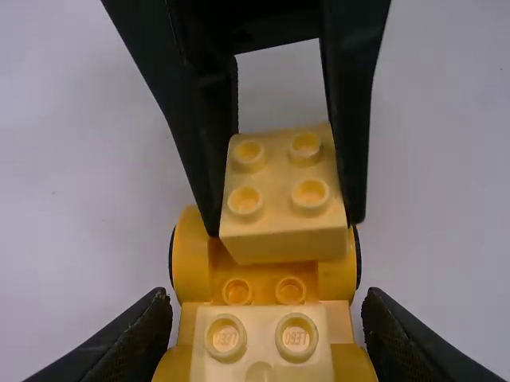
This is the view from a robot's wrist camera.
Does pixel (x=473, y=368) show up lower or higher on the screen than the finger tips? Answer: Lower
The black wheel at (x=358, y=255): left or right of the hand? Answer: right
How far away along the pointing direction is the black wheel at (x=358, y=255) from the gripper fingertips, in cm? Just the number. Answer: 0.6
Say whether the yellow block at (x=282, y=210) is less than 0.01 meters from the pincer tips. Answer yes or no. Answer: No
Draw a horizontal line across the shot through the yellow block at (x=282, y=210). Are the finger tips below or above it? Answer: Below
